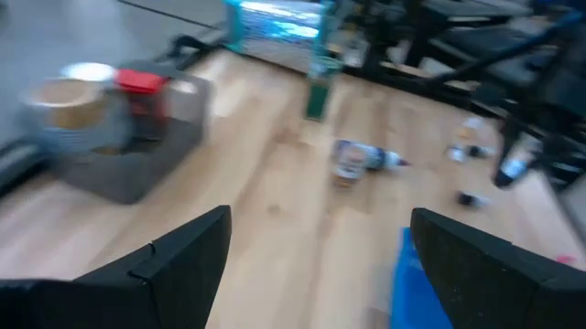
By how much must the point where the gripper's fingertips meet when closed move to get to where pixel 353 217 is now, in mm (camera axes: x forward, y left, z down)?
(235, -57, 39)

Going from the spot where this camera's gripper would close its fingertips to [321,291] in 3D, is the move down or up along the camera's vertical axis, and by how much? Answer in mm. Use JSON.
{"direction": "down", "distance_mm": 99}

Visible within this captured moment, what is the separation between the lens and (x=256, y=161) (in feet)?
1.23

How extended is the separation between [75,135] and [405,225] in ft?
1.19

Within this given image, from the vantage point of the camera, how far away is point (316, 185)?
36.6 centimetres

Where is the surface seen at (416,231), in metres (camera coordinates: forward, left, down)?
(0.106, -0.043, 0.023)

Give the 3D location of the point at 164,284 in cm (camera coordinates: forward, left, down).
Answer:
(6.4, 2.8, 2.5)

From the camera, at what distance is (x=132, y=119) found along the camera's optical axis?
37.1cm

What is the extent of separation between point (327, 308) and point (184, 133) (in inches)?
10.52

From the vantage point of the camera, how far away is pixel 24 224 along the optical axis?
275 mm

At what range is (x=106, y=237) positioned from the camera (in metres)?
0.28

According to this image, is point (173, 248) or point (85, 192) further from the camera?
point (85, 192)

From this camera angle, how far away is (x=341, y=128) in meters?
0.44

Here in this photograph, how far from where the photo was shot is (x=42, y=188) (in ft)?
0.99

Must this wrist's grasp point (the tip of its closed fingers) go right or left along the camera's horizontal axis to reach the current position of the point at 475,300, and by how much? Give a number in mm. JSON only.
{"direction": "right", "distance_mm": 36}

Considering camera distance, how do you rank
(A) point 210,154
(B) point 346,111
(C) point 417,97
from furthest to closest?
(C) point 417,97
(B) point 346,111
(A) point 210,154

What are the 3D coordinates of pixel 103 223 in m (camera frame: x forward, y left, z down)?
(0.289, 0.188, 0.055)

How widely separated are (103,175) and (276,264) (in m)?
0.19

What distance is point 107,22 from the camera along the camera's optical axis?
6.813 ft

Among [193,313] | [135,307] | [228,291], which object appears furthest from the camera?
[228,291]

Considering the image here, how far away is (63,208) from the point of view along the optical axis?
0.29m

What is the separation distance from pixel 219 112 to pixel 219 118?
0.01 metres

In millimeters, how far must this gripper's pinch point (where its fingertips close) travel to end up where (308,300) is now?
196

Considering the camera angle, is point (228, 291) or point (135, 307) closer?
point (135, 307)

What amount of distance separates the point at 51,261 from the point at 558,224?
57.8 centimetres

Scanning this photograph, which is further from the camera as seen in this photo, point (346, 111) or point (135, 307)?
point (346, 111)

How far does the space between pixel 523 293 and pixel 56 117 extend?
13.87 inches
